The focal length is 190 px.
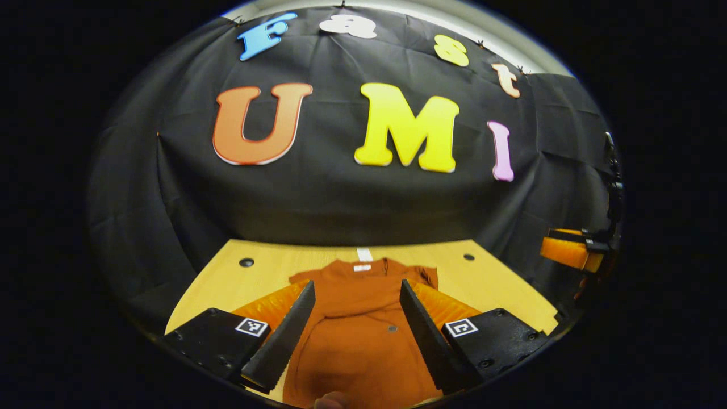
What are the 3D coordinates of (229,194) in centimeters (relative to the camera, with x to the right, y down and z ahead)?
(-45.2, -5.5, 49.9)

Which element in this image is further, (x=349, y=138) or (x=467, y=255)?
(x=467, y=255)

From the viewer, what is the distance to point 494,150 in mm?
602

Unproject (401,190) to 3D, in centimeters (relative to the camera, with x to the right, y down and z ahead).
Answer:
(13.0, -7.0, 58.4)

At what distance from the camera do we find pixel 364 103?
0.469m

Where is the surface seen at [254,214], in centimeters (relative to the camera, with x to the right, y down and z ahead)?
(-38.0, 2.2, 55.8)

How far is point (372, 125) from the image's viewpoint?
49.4 centimetres

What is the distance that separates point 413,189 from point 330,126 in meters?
0.350

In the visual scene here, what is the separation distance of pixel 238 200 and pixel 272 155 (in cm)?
21.5

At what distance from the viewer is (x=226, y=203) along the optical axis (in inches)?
20.29

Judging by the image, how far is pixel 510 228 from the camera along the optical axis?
80.2cm

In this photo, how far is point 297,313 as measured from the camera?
0.303 feet

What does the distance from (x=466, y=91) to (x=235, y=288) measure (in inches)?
43.39

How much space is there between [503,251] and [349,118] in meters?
1.181

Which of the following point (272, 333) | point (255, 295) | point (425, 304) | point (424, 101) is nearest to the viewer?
point (272, 333)

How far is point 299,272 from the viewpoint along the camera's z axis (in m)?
0.499

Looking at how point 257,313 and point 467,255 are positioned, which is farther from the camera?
point 467,255

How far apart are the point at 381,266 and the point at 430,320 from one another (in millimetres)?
527

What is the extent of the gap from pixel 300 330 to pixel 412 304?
7.9cm

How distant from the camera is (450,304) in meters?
0.092

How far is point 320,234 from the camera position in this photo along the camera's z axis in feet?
2.117

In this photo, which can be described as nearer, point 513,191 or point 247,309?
point 247,309

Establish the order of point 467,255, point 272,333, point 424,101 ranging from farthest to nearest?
point 467,255, point 424,101, point 272,333
